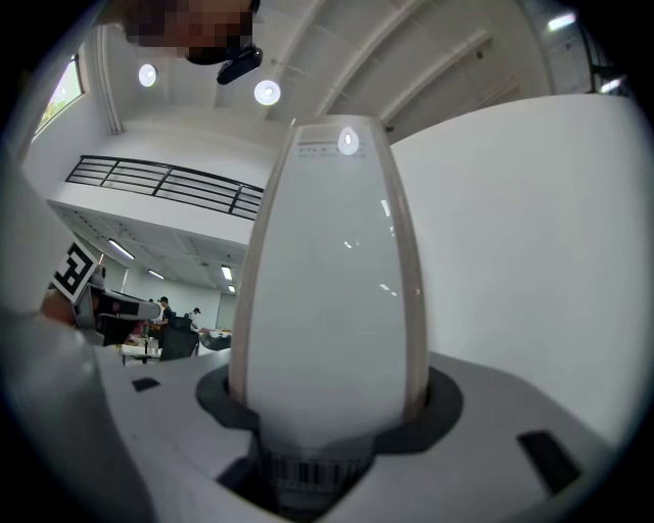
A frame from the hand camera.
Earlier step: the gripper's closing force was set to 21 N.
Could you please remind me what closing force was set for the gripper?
The closing force was set to 21 N.
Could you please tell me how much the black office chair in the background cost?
Can't tell from the photo.
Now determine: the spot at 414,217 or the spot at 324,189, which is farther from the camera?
Looks like the spot at 414,217.
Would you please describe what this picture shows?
A fisheye view shows a pale, glossy object with beige edges and a barcode near its bottom, held close to the camera in a bright, high-ceilinged room with a railed balcony and people working in the background.
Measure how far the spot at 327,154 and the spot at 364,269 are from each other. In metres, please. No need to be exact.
Roughly 0.08 metres in a straight line.
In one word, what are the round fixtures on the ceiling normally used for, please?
Lighting.
